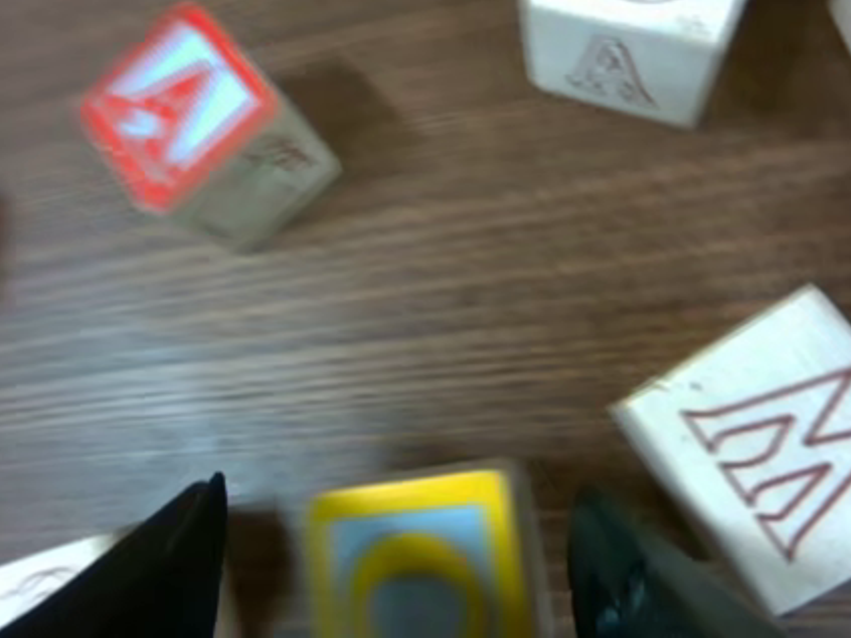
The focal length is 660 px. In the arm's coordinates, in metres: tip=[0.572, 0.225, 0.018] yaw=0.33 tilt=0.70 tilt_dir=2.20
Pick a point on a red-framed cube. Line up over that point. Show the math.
Red-framed cube: at (222, 162)
Spot straight below the gripper: (394, 513)
Error right in the picture ≈ -0.030 m
Error up in the picture ≈ 0.056 m
Picture right, in the arm's axes = (cos(yaw), sin(yaw)) = (cos(0.33), sin(0.33)) = (0.946, 0.324)
Picture up, in the arm's axes = (-sin(yaw), cos(yaw)) = (-0.324, 0.946)
Move = error right * picture right + error up * picture up = -0.030 * (0.946, 0.324) + 0.056 * (-0.324, 0.946) = (-0.047, 0.043) m
Target = tip + move = (0.572, 0.225) + (-0.047, 0.043) = (0.525, 0.268) m
Distance to move = sqrt((-0.047)^2 + 0.043^2) = 0.064 m
Lined up already (within 0.02 m)? 0.064 >= 0.02, so no
